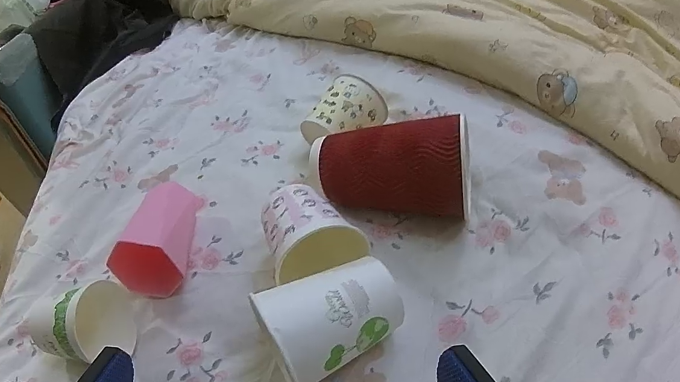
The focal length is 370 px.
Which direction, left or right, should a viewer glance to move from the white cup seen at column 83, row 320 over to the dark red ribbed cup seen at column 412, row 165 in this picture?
right
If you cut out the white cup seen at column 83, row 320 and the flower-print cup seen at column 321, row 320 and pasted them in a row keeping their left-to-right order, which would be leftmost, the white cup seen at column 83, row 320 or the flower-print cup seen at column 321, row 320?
the white cup
